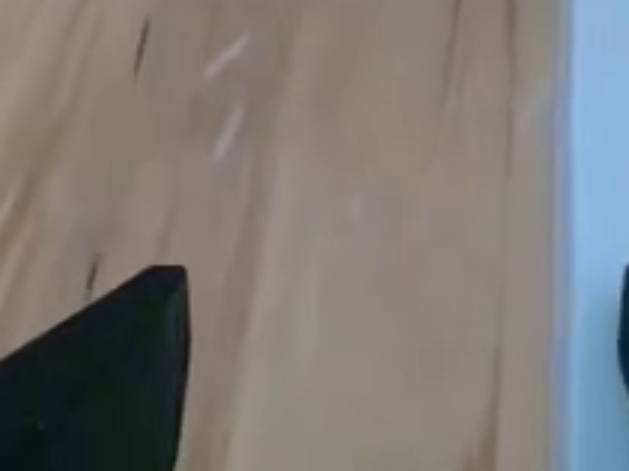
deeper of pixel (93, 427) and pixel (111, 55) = pixel (111, 55)
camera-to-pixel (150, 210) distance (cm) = 18.6
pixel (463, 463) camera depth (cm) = 15.9
